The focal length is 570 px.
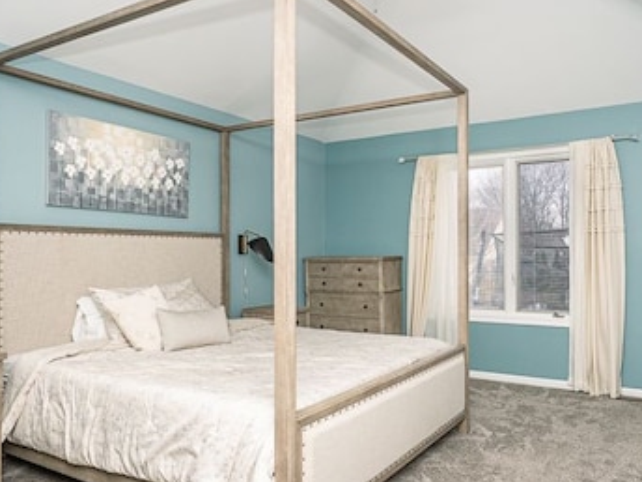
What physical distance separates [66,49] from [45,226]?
112 cm

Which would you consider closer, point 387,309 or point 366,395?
point 366,395

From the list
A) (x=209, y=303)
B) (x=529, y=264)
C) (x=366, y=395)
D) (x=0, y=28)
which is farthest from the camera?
(x=529, y=264)

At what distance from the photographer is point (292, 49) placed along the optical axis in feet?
6.77

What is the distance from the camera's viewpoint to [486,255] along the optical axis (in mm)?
5426

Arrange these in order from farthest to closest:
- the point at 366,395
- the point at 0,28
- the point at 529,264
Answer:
the point at 529,264 → the point at 0,28 → the point at 366,395

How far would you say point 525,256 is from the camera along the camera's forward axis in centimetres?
526

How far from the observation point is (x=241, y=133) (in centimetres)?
512

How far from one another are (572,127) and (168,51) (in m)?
3.38

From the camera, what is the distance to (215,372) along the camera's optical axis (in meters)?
2.72

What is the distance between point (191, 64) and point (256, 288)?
6.61 ft

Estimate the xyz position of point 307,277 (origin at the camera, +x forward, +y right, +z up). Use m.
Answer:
(5.69, -0.15, -0.37)

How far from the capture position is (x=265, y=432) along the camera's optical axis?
2.08m

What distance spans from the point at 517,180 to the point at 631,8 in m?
1.65

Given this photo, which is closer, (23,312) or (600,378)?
(23,312)

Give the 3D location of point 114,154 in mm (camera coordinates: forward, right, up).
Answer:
(3904, -1416, 590)

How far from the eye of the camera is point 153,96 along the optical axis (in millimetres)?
4298

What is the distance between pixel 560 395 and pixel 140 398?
11.8ft

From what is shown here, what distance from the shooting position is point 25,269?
129 inches

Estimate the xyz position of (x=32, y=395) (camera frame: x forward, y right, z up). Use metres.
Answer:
(2.86, -1.48, -0.79)

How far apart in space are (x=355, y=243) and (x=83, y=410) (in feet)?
12.6

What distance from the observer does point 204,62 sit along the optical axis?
4273 mm

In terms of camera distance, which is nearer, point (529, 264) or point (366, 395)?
point (366, 395)
